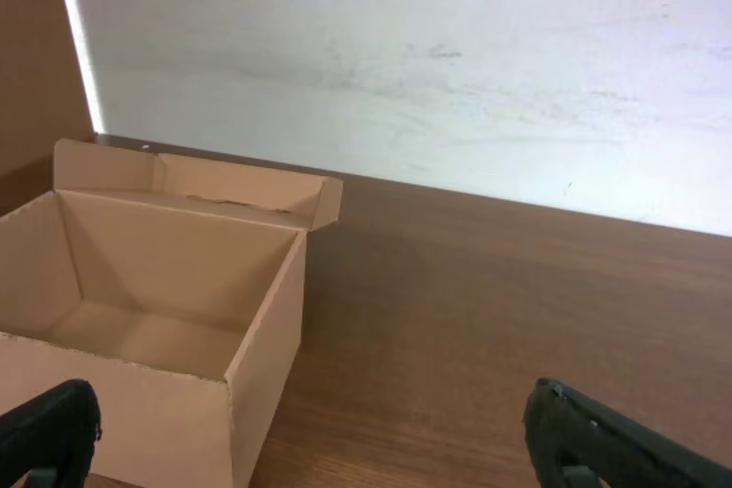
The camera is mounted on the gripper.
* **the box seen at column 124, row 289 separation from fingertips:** 0.30 meters
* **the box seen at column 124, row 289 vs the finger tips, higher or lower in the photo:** higher
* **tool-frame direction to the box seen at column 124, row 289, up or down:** down
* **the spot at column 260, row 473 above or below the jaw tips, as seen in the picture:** below
